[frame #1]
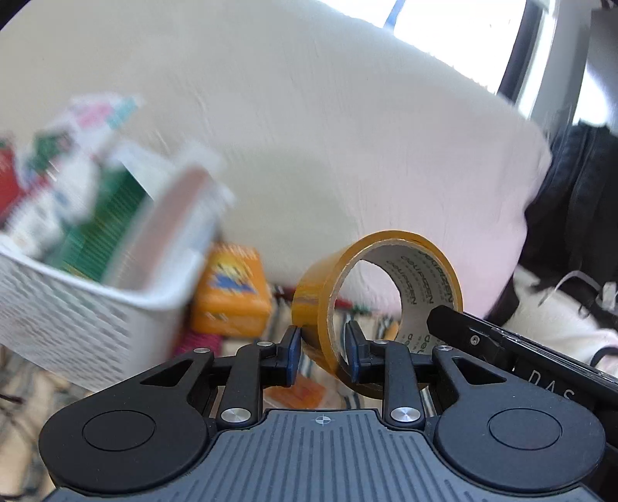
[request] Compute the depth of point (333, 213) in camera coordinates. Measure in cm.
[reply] 39.4
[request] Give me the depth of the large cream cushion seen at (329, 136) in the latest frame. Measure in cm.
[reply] 36.9
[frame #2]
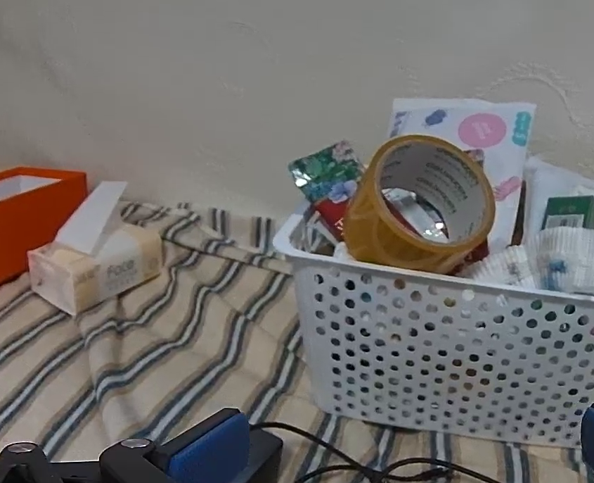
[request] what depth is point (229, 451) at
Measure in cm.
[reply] 12.1
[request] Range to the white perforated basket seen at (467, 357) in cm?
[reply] 34.0
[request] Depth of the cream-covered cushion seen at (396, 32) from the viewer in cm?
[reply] 60.7
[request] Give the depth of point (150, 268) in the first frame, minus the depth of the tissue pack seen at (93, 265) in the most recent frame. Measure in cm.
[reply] -36.5
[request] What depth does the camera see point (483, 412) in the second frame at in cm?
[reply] 36.0
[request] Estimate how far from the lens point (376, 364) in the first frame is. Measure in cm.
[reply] 10.0
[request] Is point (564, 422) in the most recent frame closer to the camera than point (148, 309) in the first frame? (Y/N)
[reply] N
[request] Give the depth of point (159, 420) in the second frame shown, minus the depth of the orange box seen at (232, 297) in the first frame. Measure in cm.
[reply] 12.7
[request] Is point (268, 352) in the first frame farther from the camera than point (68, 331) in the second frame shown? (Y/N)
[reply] N
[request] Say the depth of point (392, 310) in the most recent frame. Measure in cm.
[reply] 34.1
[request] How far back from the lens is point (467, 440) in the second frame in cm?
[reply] 37.4
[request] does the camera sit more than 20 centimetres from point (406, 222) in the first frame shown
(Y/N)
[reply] Y
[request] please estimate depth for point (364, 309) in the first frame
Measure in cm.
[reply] 44.2
